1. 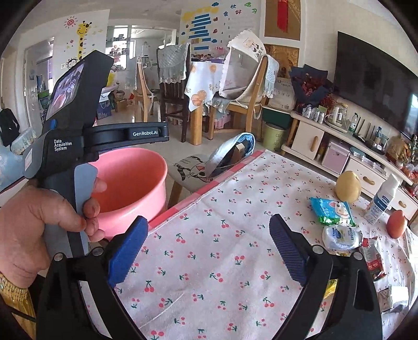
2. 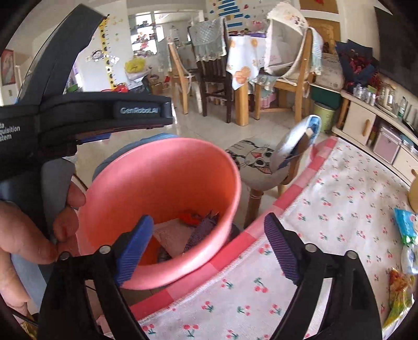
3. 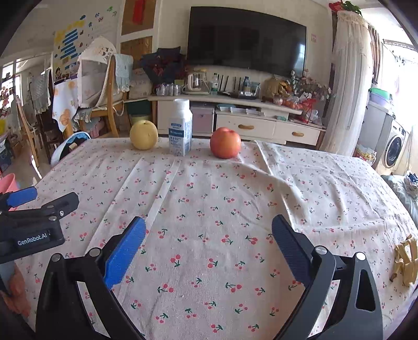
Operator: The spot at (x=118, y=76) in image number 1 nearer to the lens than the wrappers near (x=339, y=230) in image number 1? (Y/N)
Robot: N
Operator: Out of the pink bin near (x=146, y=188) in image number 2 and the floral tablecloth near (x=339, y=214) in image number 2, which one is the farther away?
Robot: pink bin
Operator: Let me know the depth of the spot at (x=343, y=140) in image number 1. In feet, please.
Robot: 3.5
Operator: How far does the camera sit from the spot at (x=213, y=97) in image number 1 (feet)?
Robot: 4.5
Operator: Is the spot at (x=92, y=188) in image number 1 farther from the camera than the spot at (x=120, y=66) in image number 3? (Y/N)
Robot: N
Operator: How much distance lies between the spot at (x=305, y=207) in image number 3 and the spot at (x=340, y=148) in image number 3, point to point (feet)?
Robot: 5.2
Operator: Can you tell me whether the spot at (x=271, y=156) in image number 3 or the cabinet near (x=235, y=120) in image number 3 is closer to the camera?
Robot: spot at (x=271, y=156) in image number 3
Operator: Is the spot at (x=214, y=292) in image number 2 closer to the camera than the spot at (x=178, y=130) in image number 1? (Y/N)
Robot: Y
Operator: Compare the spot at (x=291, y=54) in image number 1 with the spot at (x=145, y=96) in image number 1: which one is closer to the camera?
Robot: spot at (x=291, y=54) in image number 1
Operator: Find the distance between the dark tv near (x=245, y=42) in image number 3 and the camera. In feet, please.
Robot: 3.8
